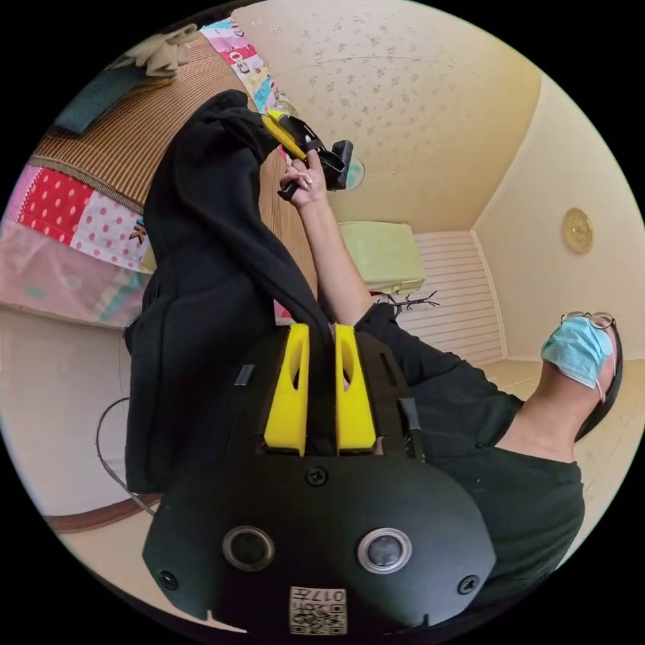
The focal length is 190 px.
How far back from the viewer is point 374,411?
0.072 m

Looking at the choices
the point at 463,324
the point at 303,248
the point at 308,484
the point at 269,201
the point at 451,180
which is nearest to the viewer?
the point at 308,484

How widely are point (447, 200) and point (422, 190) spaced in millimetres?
467

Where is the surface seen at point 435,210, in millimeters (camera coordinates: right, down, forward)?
(1578, -1726, 2153)

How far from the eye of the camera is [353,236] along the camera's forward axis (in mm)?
2378

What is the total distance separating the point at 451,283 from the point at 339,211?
199.5 cm

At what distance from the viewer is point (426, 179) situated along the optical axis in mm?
1649

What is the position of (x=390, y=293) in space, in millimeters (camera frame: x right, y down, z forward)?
(930, -524, 2632)

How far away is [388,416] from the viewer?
0.068 m

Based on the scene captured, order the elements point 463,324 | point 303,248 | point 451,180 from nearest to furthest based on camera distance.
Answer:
point 303,248 < point 451,180 < point 463,324

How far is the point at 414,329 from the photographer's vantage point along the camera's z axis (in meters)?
2.582

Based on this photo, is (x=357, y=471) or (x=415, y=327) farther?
(x=415, y=327)

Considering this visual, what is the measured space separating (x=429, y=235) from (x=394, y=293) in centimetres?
123.6

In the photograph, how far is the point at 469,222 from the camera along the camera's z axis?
7.626 ft

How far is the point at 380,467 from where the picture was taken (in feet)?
0.157

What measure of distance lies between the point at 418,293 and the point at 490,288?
4.535 feet

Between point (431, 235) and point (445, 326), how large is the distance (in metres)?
1.508

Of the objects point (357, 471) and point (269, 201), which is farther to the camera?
point (269, 201)

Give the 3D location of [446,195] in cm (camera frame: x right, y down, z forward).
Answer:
(161.2, -180.4, 186.2)

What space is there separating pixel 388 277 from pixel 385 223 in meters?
0.850

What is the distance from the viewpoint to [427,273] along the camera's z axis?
2.606 metres

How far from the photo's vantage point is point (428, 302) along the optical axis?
2.564 meters

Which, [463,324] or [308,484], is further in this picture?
[463,324]
